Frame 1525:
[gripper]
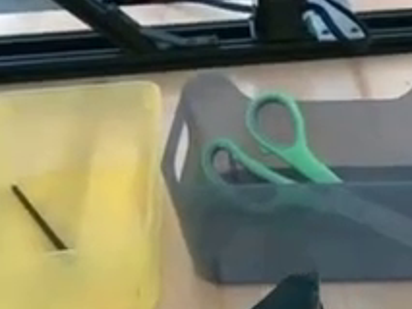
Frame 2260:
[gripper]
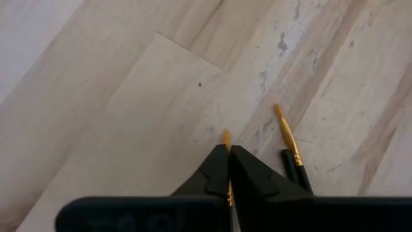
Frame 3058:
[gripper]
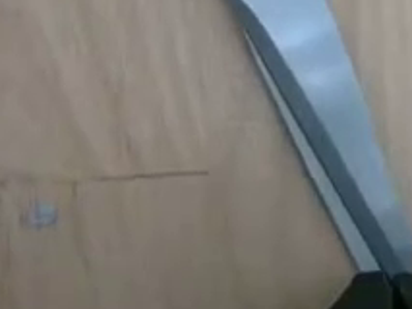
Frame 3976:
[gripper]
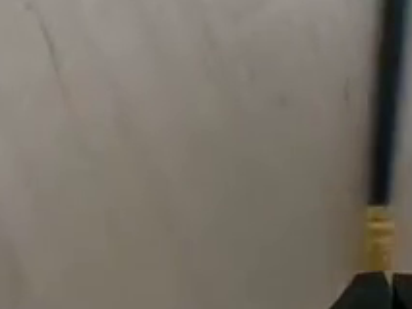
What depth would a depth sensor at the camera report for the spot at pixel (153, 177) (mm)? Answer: Roughly 119 mm.
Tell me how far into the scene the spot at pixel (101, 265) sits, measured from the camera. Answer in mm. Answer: Roughly 122 mm.
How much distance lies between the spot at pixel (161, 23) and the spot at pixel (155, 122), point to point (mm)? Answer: Roughly 17 mm.
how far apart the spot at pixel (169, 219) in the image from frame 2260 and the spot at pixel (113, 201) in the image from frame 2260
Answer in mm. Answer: Roughly 10 mm.
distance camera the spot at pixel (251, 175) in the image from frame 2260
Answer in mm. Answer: Roughly 74 mm.
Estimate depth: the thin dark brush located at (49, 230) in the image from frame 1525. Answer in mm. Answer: Roughly 450 mm.
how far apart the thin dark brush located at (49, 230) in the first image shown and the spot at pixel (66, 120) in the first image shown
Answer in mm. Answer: Roughly 92 mm.
